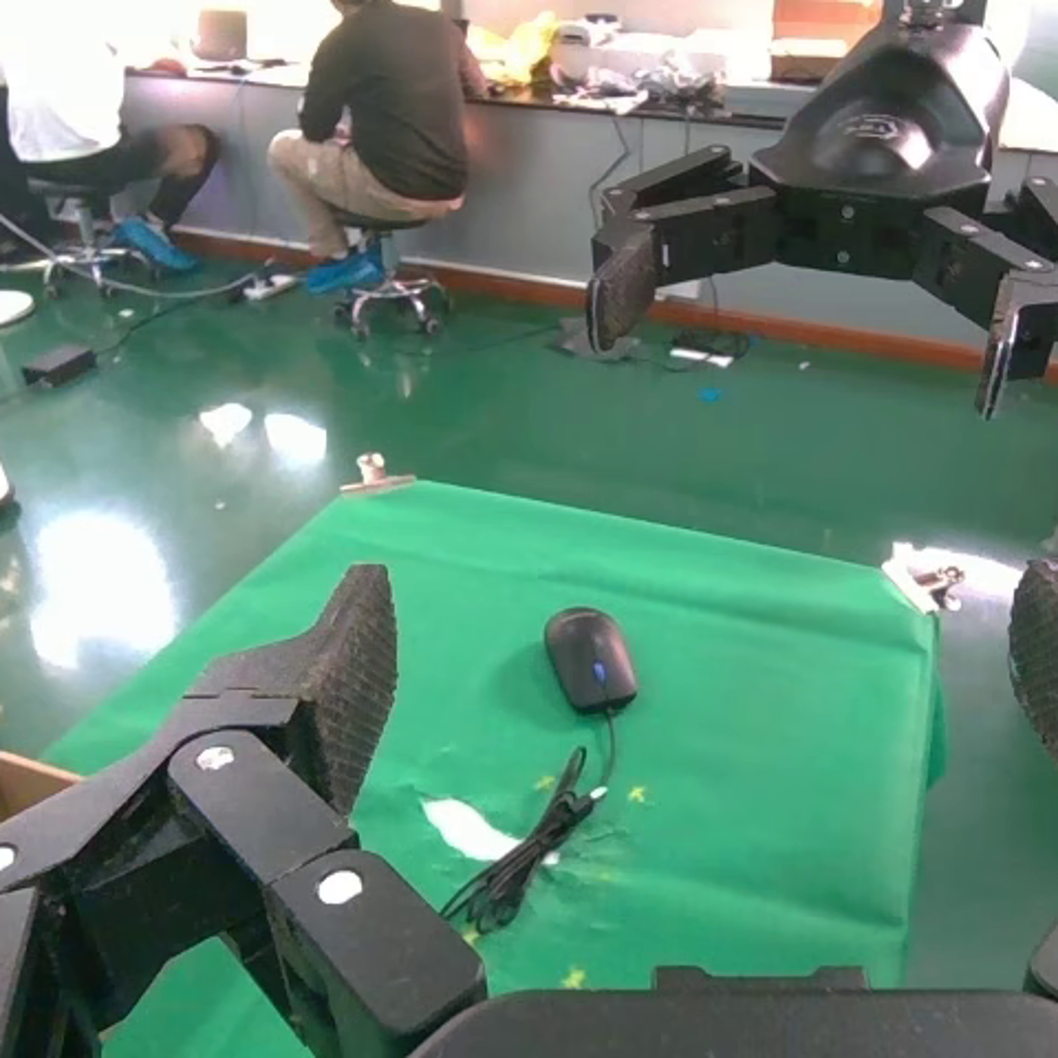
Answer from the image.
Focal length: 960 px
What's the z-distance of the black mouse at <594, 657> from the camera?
28.5 in
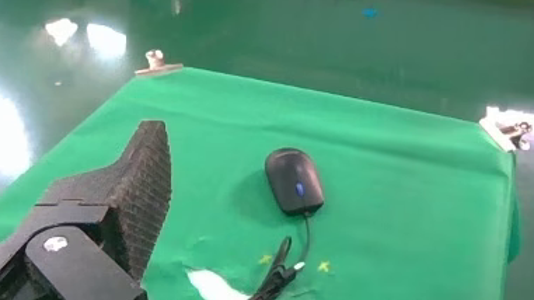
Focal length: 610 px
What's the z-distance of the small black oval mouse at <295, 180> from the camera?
28.5 in
